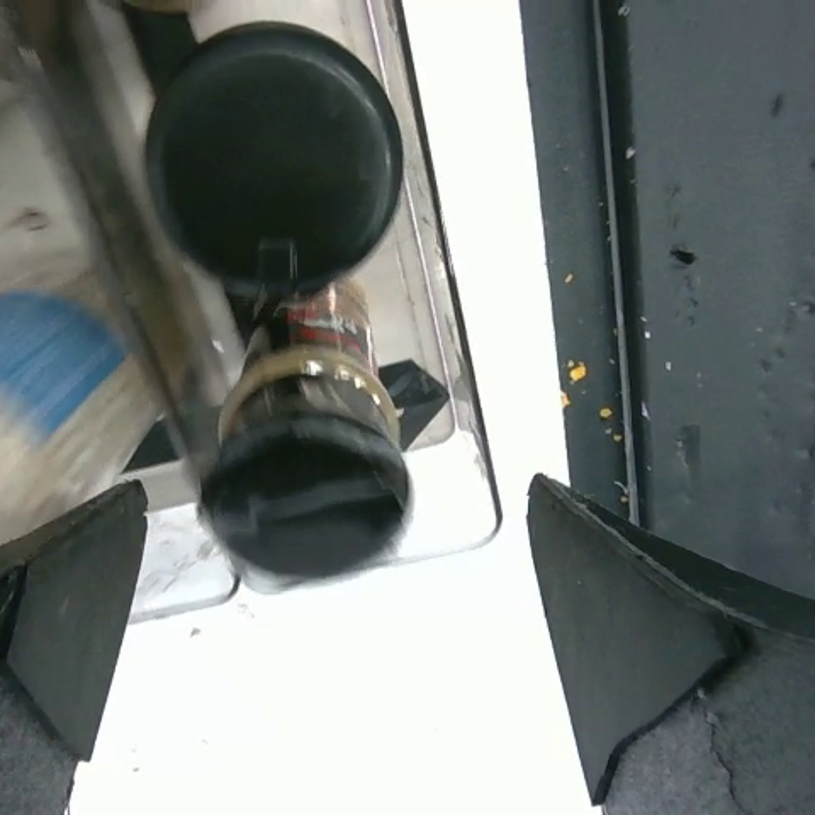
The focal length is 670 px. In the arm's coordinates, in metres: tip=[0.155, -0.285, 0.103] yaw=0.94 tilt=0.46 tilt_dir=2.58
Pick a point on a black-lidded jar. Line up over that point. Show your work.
Black-lidded jar: pixel (308, 488)
Where the gripper would land: (335, 493)
Gap right in the image: about -0.004 m
Gap up in the image: about 0.017 m
Image right, in the arm's axes = (cos(yaw), sin(yaw)) = (cos(0.94), sin(0.94)) = (0.590, 0.808)
Image up, in the arm's axes = (-sin(yaw), cos(yaw)) = (-0.808, 0.590)
Move = gap right * image right + gap up * image up = -0.004 * (0.590, 0.808) + 0.017 * (-0.808, 0.590) = (-0.016, 0.007) m
Target = tip + move = (0.155, -0.285) + (-0.016, 0.007) = (0.139, -0.278) m
Distance to move = sqrt((-0.016)^2 + 0.007^2) = 0.017 m
Lined up already (within 0.02 m)? 0.017 < 0.02, so yes
